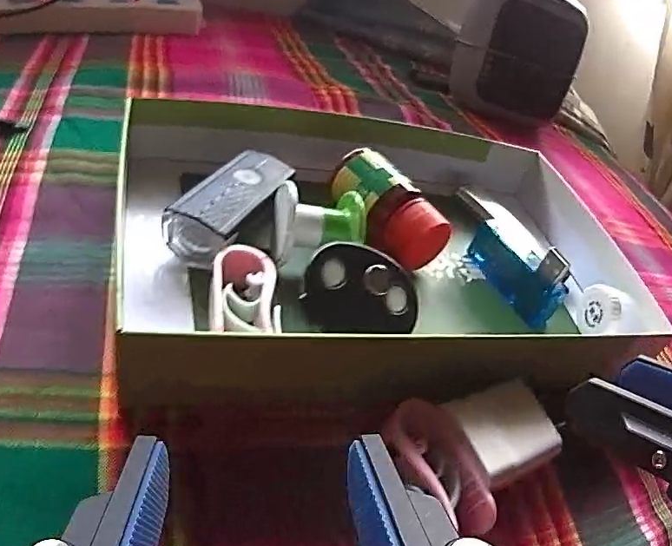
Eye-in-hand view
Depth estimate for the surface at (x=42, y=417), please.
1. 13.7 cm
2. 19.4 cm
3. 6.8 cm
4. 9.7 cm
1. 13.7 cm
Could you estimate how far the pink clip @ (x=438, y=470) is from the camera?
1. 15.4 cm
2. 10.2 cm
1. 15.4 cm
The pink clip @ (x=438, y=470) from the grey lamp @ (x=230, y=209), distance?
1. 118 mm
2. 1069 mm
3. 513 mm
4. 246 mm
1. 118 mm
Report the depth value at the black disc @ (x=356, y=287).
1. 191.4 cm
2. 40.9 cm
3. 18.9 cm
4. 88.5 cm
3. 18.9 cm
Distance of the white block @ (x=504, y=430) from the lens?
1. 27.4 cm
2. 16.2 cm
2. 16.2 cm
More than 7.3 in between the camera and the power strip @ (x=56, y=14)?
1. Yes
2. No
1. Yes
